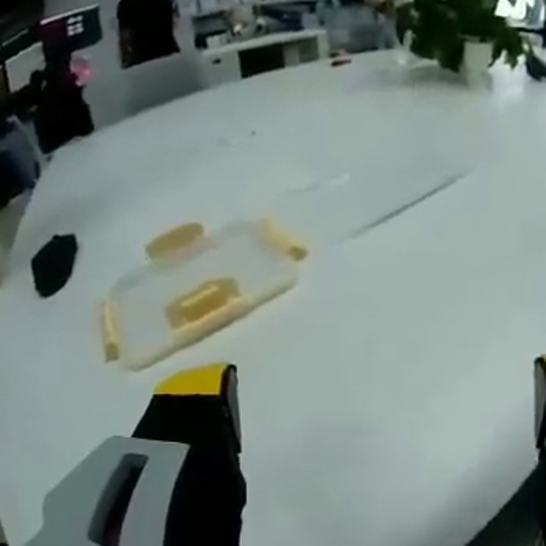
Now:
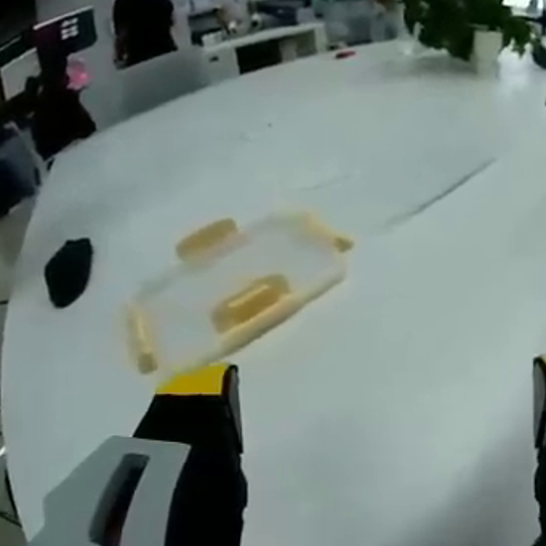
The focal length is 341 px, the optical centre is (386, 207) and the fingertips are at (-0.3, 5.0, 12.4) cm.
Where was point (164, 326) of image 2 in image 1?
[131, 320]
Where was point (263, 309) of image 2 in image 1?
[213, 310]
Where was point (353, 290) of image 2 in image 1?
[304, 296]
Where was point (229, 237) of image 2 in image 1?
[196, 241]
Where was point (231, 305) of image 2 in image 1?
[183, 303]
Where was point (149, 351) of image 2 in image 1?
[114, 341]
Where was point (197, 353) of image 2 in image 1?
[155, 346]
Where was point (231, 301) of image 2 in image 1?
[183, 300]
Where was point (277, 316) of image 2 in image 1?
[227, 317]
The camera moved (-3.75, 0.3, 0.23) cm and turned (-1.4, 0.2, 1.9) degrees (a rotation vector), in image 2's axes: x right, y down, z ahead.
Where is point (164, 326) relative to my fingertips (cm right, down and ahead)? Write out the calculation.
In image 1: (131, 320)
Lens distortion: too large to triangulate
Depth by eye ≈ 21.9 cm
Right of the camera ≈ -17.8 cm
Down from the camera ≈ 9.5 cm
From the fingertips = (right, down, depth) - fingertips = (-17.8, 9.5, 21.9) - (-0.3, 5.0, 12.4) = (-17.5, 4.5, 9.5) cm
Is that point where the fingertips would close? no
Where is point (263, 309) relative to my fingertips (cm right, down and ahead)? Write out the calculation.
In image 1: (213, 310)
Lens distortion: too large to triangulate
Depth by eye ≈ 21.4 cm
Right of the camera ≈ -8.4 cm
Down from the camera ≈ 6.9 cm
From the fingertips = (right, down, depth) - fingertips = (-8.4, 6.9, 21.4) - (-0.3, 5.0, 12.4) = (-8.1, 1.9, 9.0) cm
Is that point where the fingertips would close? no
